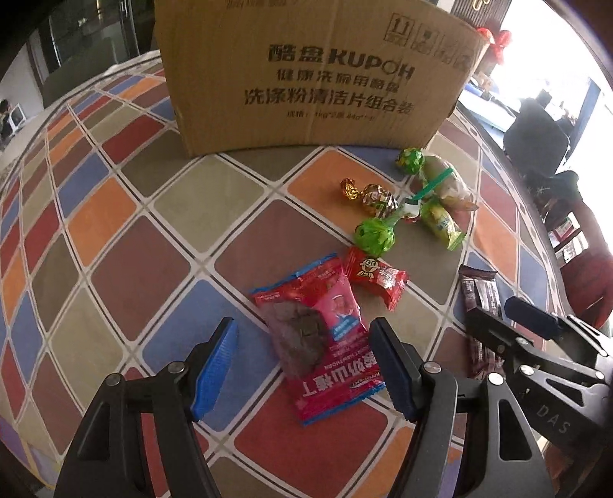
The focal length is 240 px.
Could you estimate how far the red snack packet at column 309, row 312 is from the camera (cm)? 11.9 cm, roughly.
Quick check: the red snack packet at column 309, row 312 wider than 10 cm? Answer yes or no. No
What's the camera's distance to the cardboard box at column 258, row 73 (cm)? The depth is 11.2 cm.
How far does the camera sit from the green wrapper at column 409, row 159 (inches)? Somewhere near 6.8 in.
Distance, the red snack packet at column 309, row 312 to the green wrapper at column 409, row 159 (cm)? Just about 15.1 cm.
